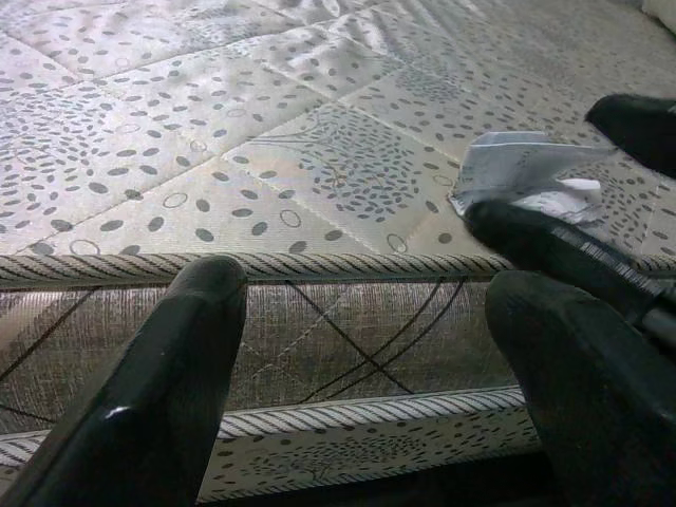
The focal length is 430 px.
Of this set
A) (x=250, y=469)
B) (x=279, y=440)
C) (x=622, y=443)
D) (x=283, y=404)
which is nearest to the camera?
(x=622, y=443)

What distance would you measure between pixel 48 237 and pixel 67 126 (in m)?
0.079

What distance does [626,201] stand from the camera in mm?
263

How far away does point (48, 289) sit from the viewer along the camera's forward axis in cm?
14.9

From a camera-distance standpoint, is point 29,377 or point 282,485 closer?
point 29,377

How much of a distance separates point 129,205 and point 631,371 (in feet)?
0.594

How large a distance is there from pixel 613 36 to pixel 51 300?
708 millimetres

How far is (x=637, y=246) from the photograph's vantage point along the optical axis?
9.04 inches

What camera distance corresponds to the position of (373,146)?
0.250 metres

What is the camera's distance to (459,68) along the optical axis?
36.5cm

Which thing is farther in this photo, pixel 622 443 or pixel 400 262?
pixel 400 262

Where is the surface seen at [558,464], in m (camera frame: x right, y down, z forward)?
(0.039, 0.038, 0.076)

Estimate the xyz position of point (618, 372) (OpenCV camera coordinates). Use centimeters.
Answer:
(4.0, 1.7, 6.1)

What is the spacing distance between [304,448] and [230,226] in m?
0.129

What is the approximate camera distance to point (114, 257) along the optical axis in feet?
0.512

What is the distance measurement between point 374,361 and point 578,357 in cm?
12.6

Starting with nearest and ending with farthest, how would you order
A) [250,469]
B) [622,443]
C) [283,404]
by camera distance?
[622,443] → [283,404] → [250,469]

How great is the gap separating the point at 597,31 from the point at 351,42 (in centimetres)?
42.4

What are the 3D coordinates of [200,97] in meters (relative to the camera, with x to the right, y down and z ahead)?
(-0.082, -0.090, 0.252)

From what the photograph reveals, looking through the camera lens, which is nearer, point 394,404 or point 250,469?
point 394,404

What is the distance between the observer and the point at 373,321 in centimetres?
18.1

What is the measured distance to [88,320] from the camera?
0.499 ft

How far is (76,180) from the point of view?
18.6cm
